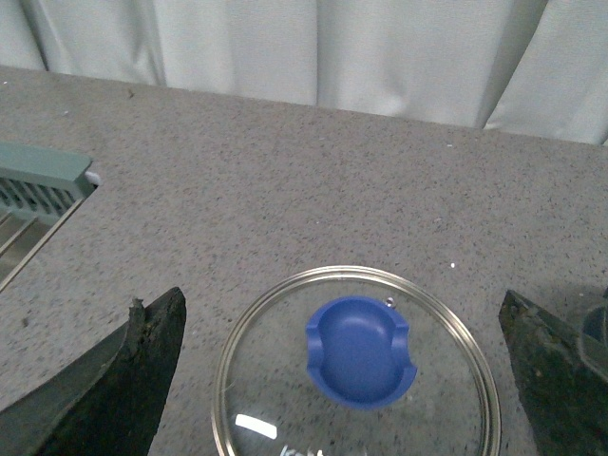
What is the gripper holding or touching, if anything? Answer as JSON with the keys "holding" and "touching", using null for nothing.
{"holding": null, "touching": null}

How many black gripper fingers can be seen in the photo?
Two black gripper fingers can be seen.

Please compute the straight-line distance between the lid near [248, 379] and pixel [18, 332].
roughly 165 millimetres

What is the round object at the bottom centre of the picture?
A clear lid with a blue knob

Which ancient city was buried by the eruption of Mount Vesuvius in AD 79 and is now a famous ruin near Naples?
Pompeii

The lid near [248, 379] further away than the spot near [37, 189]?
no

